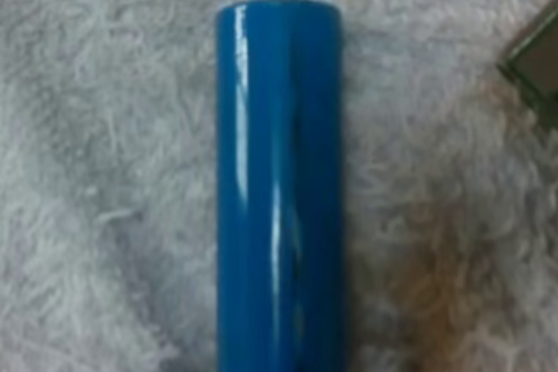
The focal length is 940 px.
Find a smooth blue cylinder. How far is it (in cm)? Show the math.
Pixel: (279, 48)
Edge pixels: (219, 244), (342, 244)
Size in pixels = 342 − 219 = 123 px
True size ≈ 1.7 cm
Depth = focal length × true size / size in pixels = 940 × 1.7 / 123 = 13.0 cm
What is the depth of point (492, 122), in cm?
13.0
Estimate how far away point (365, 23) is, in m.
0.137
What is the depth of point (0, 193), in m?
0.157
